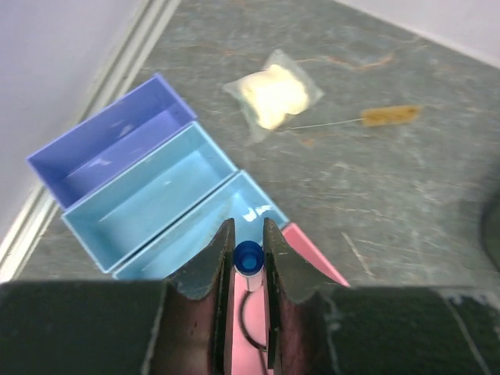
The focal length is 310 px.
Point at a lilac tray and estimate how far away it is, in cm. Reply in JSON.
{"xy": [86, 158], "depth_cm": 37.5}
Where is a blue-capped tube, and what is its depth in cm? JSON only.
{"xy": [248, 254], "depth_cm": 12.3}
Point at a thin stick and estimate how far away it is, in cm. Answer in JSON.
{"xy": [353, 120], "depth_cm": 44.8}
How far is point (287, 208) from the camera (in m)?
0.404
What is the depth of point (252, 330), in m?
0.356
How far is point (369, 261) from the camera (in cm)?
39.7
